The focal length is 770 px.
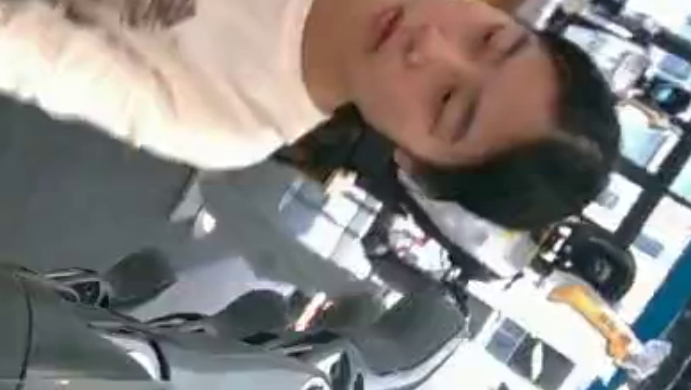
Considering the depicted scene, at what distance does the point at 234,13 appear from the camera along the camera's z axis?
0.726 metres

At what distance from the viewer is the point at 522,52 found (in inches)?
24.64

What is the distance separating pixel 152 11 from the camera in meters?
0.726

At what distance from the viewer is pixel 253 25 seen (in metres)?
0.728

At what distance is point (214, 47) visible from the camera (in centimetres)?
73.9

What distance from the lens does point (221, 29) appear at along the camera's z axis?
0.732m
